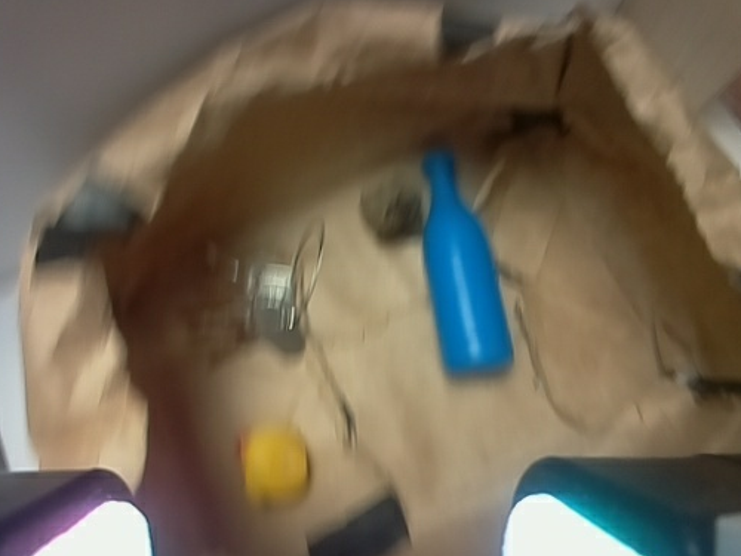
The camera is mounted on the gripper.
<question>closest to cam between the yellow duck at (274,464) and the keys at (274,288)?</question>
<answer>The yellow duck</answer>
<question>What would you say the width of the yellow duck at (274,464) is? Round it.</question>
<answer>About 0.03 meters</answer>
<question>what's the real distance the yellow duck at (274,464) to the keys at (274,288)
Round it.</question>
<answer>About 0.09 meters</answer>
